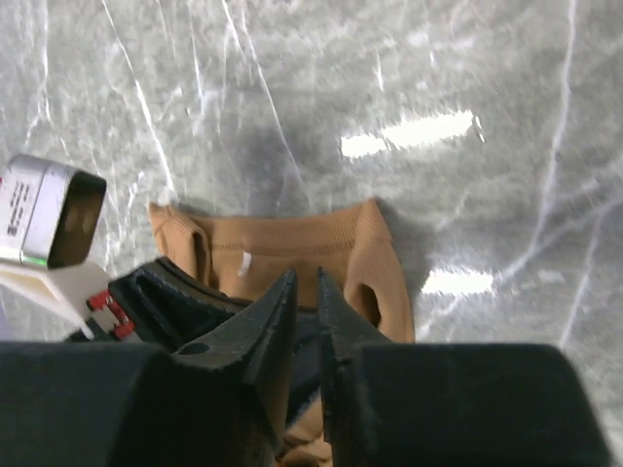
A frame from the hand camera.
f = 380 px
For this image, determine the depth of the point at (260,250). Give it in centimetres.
23.6 centimetres
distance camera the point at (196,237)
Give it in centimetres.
25.4 centimetres
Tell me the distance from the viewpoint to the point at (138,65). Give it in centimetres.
26.5 centimetres
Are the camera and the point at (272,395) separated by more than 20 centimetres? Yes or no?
No
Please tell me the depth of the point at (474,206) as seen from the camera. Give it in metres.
0.170 metres
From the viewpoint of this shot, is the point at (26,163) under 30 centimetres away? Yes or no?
Yes
